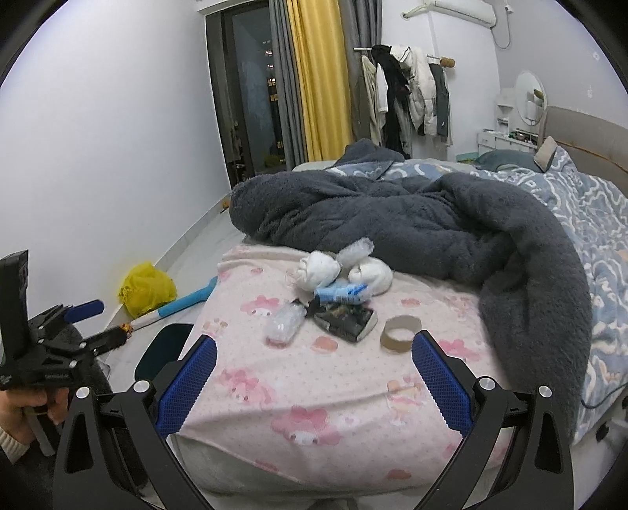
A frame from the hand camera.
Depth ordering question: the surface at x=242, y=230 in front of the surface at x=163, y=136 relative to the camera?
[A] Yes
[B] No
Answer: [A]
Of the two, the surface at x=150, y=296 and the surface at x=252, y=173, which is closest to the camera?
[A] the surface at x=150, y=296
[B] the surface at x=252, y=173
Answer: [A]
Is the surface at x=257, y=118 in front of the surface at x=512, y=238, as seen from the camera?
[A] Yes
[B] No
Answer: [B]
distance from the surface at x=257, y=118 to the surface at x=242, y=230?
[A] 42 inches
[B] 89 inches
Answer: [B]
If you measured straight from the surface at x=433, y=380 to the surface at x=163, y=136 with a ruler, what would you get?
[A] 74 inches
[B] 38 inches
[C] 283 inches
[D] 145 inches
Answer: [A]
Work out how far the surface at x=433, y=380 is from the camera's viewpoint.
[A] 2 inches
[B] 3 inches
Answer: [B]
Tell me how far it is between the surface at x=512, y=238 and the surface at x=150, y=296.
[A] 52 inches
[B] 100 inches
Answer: [A]
